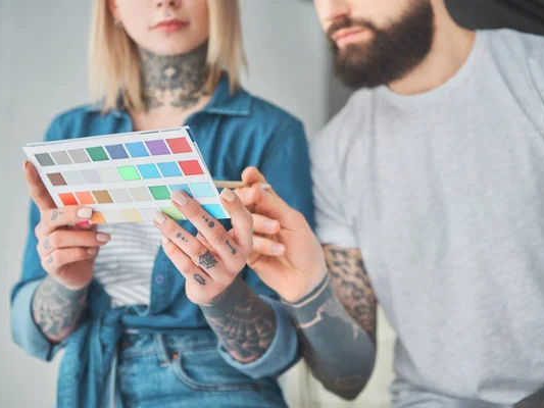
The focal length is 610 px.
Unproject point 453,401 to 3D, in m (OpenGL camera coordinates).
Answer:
(0.27, -0.29, -0.89)

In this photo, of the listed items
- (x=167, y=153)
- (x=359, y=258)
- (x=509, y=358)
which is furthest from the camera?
(x=359, y=258)

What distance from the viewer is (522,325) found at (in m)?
0.83

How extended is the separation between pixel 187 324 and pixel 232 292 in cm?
13

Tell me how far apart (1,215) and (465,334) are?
0.80 meters

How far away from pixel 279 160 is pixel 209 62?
207 millimetres

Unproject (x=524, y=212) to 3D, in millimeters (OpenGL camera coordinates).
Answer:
(344, -12, -838)

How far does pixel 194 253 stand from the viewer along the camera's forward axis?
76cm

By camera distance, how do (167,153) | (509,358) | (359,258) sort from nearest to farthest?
(167,153) → (509,358) → (359,258)

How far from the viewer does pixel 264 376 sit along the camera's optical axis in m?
1.00

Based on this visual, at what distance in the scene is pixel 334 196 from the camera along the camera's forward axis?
1025 millimetres

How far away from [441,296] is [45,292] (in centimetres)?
62

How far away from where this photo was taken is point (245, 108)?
3.42 ft

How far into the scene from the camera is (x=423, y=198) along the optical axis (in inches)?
36.7

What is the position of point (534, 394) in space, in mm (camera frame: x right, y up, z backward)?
(352, -256, -824)

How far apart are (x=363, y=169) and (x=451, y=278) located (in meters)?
0.22

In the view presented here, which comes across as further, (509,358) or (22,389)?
(22,389)

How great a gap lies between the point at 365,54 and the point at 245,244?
0.40 metres

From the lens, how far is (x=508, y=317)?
0.84 meters

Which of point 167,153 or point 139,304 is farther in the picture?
point 139,304

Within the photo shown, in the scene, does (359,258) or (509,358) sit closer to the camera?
(509,358)

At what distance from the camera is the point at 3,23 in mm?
1075

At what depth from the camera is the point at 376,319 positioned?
39.3 inches
